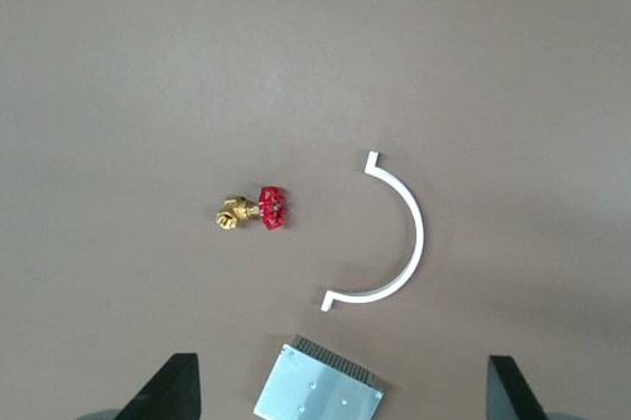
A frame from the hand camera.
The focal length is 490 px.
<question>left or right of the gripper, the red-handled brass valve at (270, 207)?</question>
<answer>Left for the red-handled brass valve at (270, 207).</answer>
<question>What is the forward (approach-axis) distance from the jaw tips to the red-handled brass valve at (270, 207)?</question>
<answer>It's 15.4 inches.</answer>
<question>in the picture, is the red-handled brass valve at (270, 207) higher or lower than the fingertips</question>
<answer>The red-handled brass valve at (270, 207) is higher in the picture.</answer>
